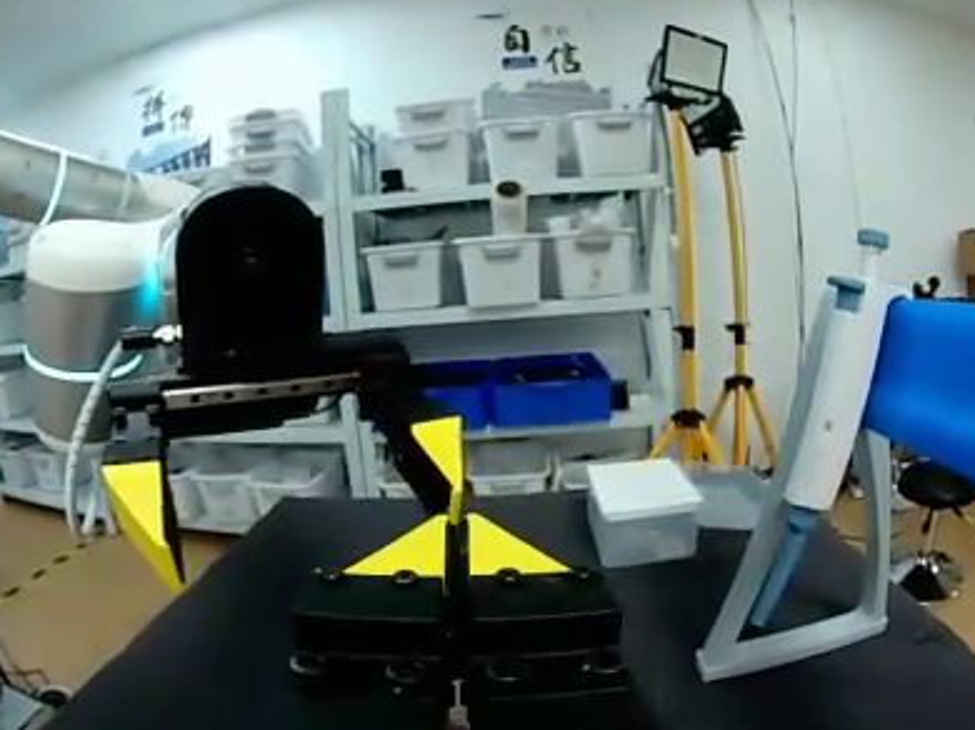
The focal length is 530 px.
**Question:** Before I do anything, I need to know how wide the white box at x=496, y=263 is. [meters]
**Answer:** Roughly 0.25 m.

